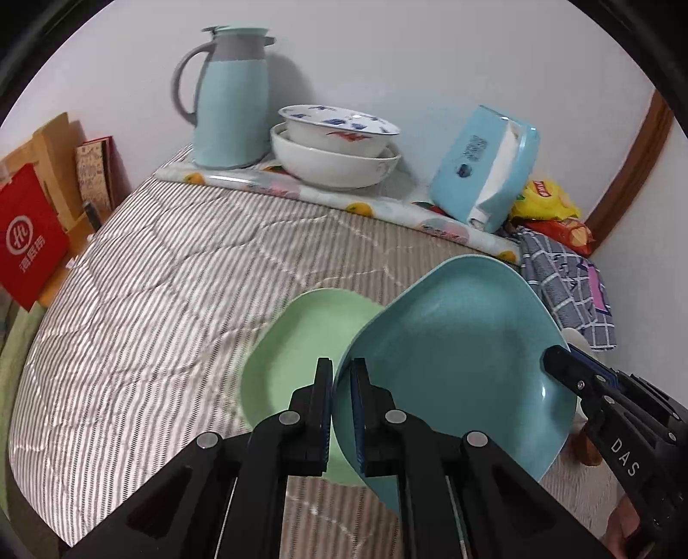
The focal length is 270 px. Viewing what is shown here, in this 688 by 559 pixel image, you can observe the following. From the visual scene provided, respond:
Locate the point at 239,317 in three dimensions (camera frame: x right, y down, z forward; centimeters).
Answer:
(-9.4, 1.7, 23.4)

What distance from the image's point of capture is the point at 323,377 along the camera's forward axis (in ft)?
0.330

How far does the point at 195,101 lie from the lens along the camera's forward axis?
0.269 meters

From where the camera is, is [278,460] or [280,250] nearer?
[278,460]

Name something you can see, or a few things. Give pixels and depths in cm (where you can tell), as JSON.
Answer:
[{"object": "teal squarish plate", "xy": [465, 356], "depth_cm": 14.4}, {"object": "blue tissue pack", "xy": [485, 167], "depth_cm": 30.7}, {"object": "teal thermos jug", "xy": [228, 98], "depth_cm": 27.0}, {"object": "light green plate", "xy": [301, 344], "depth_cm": 21.6}, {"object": "red bag", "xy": [25, 241]}]

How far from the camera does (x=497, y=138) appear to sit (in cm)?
27.4

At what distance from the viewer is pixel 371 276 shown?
294mm

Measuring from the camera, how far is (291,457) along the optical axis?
0.216 feet

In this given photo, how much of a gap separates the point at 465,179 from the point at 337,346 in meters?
0.316

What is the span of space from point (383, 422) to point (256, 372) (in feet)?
0.460

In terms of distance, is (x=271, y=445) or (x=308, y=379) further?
(x=308, y=379)

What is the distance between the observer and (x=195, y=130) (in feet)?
1.003

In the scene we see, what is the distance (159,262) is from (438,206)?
1.380ft

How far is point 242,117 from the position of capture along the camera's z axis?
30.4 cm

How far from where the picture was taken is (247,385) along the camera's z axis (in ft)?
0.595

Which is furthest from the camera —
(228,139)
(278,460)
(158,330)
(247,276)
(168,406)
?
(228,139)

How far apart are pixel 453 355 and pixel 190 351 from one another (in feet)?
0.684

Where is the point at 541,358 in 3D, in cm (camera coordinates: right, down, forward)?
(13.2, 3.9, 13.4)
